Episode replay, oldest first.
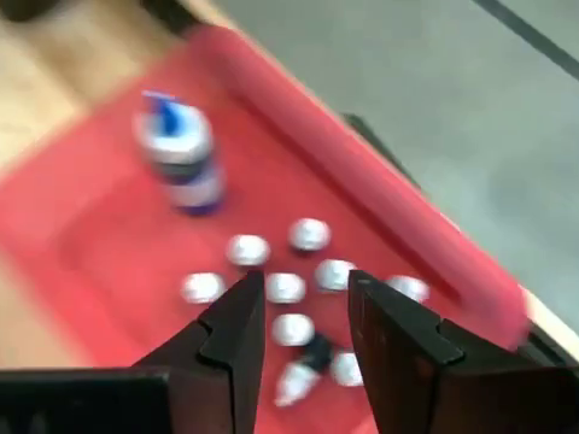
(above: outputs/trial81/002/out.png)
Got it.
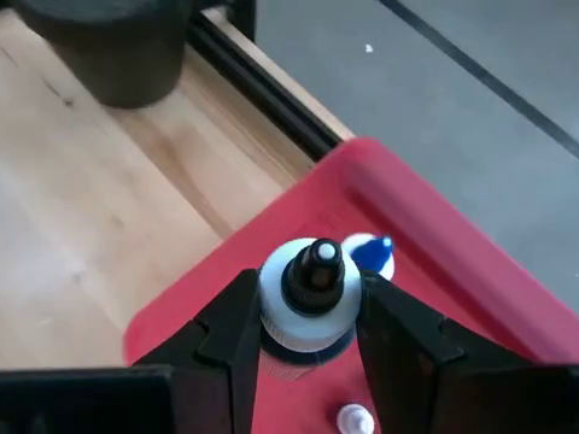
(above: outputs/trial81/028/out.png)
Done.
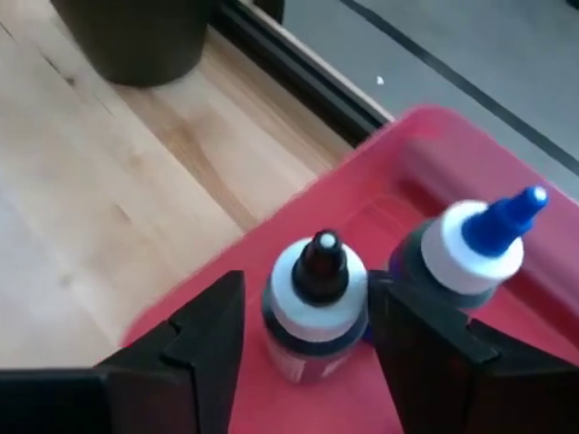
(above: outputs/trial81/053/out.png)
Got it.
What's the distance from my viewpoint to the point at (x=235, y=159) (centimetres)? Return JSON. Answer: {"value_cm": 24.3}
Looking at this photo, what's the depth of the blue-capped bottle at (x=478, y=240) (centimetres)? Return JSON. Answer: {"value_cm": 11.6}
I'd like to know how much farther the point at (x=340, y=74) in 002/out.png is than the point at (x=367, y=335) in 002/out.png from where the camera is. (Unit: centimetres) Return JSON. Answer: {"value_cm": 123.2}
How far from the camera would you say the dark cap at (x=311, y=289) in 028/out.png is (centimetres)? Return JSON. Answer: {"value_cm": 9.0}
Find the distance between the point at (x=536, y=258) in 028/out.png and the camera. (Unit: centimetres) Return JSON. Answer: {"value_cm": 127.5}
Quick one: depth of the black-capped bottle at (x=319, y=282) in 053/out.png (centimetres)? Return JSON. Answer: {"value_cm": 10.2}
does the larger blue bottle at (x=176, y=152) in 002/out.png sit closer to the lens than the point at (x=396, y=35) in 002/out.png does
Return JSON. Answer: {"value": true}
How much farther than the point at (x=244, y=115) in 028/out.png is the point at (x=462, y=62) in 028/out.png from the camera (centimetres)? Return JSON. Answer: {"value_cm": 125.9}
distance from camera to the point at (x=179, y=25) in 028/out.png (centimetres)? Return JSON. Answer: {"value_cm": 25.2}
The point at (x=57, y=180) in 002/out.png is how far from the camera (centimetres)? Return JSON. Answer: {"value_cm": 23.9}
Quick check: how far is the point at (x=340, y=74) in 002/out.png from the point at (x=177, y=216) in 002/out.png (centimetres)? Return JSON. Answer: {"value_cm": 118.1}
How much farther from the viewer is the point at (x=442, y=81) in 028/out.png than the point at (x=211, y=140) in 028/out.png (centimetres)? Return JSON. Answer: {"value_cm": 121.6}
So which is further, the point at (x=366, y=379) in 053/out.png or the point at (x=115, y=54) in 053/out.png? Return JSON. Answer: {"value": "point at (x=115, y=54) in 053/out.png"}
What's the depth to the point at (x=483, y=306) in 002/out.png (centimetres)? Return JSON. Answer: {"value_cm": 23.3}
